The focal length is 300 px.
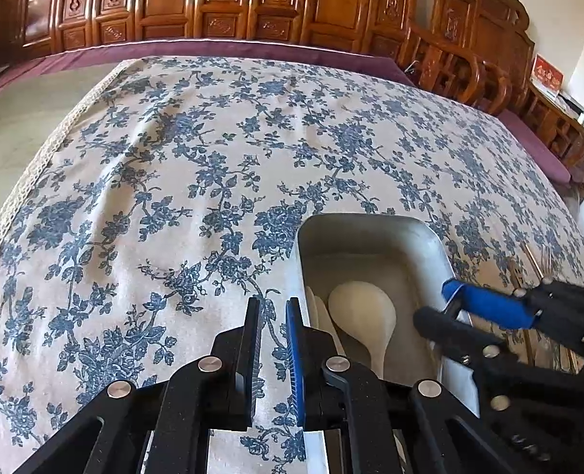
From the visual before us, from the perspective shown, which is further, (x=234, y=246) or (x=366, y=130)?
(x=366, y=130)

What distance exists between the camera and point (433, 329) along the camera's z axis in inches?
5.27

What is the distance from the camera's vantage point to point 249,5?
912 mm

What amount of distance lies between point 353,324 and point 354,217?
80 millimetres

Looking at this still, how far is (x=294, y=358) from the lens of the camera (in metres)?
0.086

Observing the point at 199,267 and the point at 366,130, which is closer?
the point at 199,267

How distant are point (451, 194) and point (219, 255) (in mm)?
311

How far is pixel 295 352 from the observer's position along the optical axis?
87 mm

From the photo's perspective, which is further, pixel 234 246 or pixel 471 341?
pixel 234 246

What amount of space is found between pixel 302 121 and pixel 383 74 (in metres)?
0.773

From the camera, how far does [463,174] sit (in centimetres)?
40.0

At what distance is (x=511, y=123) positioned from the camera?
96.9cm

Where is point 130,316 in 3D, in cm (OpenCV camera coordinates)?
(-12.0, 6.0, 19.3)

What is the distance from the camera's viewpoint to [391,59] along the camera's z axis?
108.2cm

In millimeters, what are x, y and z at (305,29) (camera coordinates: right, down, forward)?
(70, -852, 1000)

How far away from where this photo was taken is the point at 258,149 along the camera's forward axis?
33.9 centimetres

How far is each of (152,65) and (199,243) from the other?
459 millimetres

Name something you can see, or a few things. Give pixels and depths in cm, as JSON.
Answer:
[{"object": "tablecloth", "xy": [130, 195], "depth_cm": 26.6}]
